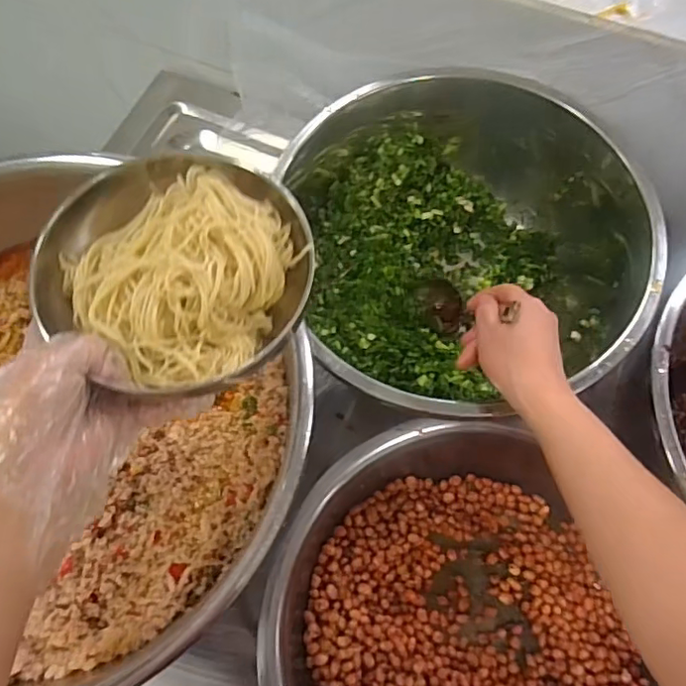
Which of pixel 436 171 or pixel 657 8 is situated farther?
pixel 436 171

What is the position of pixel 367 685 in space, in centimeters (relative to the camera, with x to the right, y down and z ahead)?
(2.0, 28.9, 47.9)

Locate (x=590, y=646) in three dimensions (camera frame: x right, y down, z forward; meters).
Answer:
(0.221, 0.272, 0.507)

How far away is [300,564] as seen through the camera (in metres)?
0.491

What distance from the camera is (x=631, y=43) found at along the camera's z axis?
19.42 inches

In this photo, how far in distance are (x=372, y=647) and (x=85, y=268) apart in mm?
392

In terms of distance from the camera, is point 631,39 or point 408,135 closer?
point 631,39

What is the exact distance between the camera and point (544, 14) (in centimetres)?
50.6

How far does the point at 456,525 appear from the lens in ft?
1.842

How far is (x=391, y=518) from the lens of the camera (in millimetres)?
547

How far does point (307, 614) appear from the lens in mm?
492

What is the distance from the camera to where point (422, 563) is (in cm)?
54.9

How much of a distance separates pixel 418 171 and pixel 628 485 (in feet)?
1.375

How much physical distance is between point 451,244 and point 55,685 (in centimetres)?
55.7

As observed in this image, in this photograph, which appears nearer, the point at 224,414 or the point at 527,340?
the point at 527,340

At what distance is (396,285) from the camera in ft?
1.952

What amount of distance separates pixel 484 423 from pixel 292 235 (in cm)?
23.8

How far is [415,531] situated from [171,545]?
8.99 inches

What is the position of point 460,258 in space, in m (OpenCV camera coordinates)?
(0.138, -0.100, 0.669)

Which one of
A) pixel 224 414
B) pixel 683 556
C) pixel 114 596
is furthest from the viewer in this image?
pixel 224 414

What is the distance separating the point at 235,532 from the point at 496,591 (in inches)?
10.09

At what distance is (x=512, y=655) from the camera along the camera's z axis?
0.518m

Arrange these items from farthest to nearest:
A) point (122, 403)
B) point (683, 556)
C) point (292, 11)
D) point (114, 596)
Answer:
point (292, 11), point (114, 596), point (122, 403), point (683, 556)
